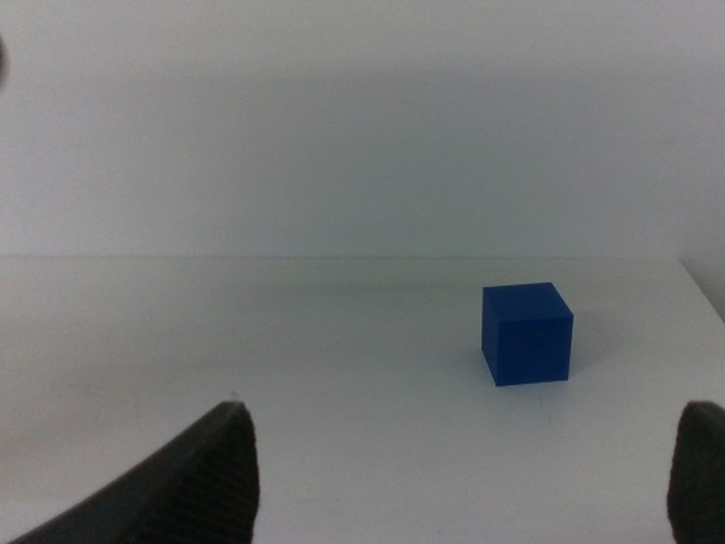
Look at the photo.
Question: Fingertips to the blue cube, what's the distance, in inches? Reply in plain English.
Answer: It's 12.8 inches.

